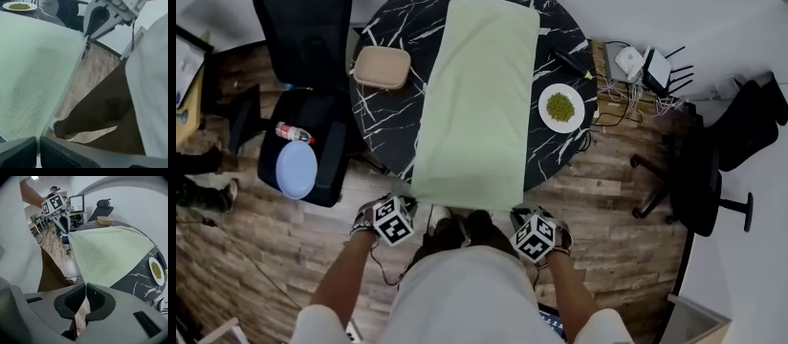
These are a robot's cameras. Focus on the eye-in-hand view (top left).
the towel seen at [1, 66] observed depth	12.6 centimeters
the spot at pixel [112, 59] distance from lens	208.0 centimeters
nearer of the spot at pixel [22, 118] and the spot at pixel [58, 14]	The spot at pixel [22, 118]
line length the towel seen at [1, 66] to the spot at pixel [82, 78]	121.6 centimeters
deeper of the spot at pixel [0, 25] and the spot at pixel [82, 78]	The spot at pixel [82, 78]
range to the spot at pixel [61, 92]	15.6 centimeters
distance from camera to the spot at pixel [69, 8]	114.5 centimeters
